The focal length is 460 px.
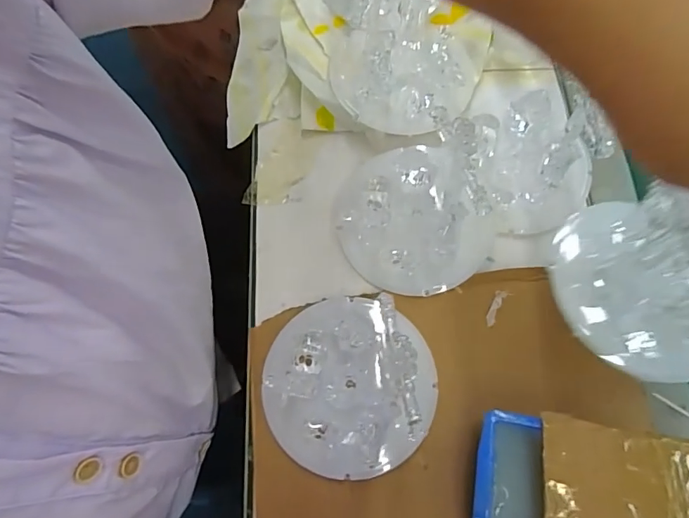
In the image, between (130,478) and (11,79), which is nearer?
(11,79)

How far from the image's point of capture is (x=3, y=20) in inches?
6.19

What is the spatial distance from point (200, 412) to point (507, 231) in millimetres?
283

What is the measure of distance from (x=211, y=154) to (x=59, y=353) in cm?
79.2

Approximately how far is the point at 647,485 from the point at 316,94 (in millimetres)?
380

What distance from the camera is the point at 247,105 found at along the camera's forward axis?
45.1cm

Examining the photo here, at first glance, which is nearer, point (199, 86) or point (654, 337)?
point (654, 337)

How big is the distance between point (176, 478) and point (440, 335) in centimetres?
21.6

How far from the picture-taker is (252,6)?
484 millimetres

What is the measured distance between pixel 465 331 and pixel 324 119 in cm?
22.8

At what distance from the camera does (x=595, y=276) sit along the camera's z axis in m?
0.321

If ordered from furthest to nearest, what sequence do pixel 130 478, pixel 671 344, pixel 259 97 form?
pixel 259 97, pixel 671 344, pixel 130 478

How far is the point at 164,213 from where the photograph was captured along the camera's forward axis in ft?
0.909

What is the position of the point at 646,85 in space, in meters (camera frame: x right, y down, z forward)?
(0.110, -0.063, 0.167)

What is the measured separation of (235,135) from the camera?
1.448ft

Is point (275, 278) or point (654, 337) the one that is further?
point (275, 278)

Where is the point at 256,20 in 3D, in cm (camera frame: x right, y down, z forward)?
(-9.1, -24.6, 47.2)

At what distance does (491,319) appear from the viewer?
1.205ft

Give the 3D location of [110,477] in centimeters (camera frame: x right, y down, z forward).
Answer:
(-12.4, 11.5, 24.2)

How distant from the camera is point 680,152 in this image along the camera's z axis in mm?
172

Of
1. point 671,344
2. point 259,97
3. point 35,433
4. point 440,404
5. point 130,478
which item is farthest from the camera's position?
point 259,97

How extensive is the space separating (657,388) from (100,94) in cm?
41.3

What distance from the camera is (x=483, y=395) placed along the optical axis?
1.160 feet
